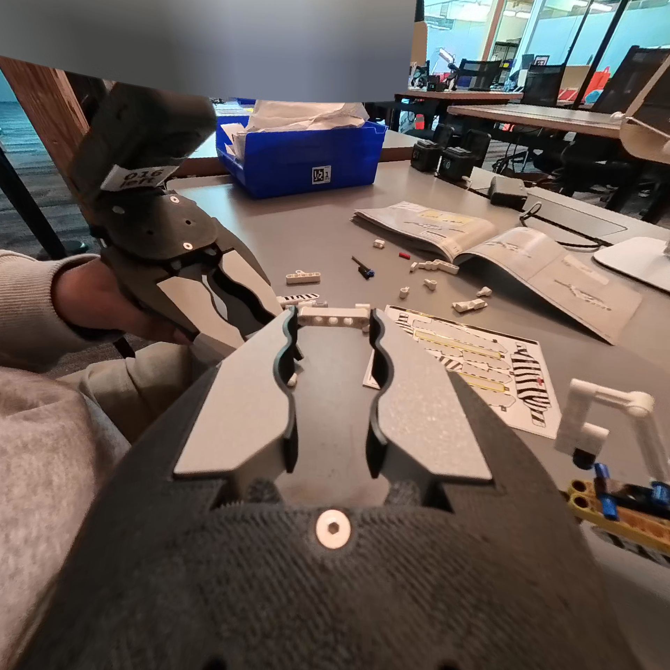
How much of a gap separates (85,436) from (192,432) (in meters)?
0.177

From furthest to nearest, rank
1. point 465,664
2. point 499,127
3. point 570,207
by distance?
1. point 499,127
2. point 570,207
3. point 465,664

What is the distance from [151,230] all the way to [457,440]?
8.42 inches

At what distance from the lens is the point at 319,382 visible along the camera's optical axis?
0.733 ft

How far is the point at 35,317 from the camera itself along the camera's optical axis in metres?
0.203

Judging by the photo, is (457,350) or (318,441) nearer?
(318,441)

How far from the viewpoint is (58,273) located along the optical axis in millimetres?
212

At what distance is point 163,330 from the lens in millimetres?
209

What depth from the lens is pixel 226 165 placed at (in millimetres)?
562

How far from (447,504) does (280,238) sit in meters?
0.404

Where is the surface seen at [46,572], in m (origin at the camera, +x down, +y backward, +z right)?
(0.106, -0.125, -0.128)

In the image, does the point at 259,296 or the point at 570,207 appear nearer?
the point at 259,296

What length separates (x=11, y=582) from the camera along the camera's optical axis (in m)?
0.117

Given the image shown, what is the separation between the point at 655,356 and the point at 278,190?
56.2cm

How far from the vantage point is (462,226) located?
0.404 meters

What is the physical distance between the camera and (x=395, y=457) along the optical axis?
0.228 ft

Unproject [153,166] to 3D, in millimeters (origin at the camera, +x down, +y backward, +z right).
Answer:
(-101, -169, -109)
